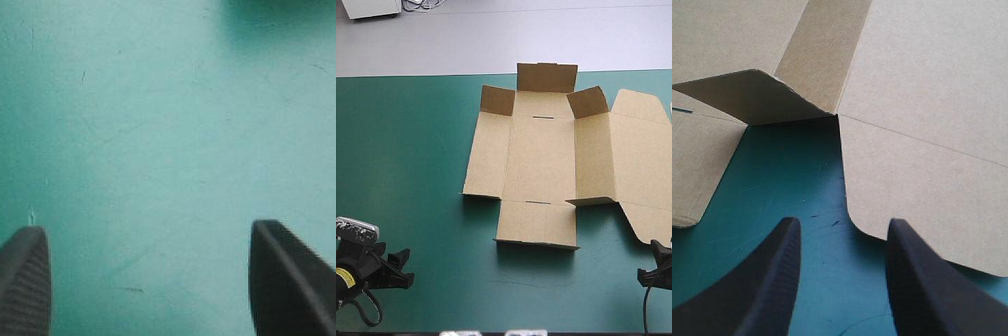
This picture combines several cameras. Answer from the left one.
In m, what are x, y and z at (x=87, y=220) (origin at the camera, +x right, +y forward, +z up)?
(-0.034, 0.228, -0.022)

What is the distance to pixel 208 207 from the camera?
0.764 feet

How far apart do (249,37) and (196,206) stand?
3.50 inches

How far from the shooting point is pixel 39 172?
233 mm

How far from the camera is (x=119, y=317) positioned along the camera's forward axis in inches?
8.56

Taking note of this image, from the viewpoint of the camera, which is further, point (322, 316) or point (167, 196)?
point (167, 196)

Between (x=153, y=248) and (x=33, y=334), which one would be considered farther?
(x=153, y=248)

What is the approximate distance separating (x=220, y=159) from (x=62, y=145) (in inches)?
2.78

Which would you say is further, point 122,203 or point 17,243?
point 122,203

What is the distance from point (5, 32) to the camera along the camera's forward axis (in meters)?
0.251

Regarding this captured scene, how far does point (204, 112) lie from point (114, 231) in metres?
0.068

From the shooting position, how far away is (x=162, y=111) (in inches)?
9.65

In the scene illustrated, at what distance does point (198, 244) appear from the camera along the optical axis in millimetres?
228

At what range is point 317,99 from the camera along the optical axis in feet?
0.826

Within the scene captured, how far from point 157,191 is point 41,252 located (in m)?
0.124

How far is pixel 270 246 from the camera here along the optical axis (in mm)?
104

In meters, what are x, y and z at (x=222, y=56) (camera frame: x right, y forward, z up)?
(0.026, 0.255, 0.053)

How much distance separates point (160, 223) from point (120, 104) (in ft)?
0.190

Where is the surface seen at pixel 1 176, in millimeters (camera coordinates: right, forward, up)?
(-72, 231, -4)

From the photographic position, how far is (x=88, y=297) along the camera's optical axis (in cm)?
21.9

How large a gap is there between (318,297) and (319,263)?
12 mm
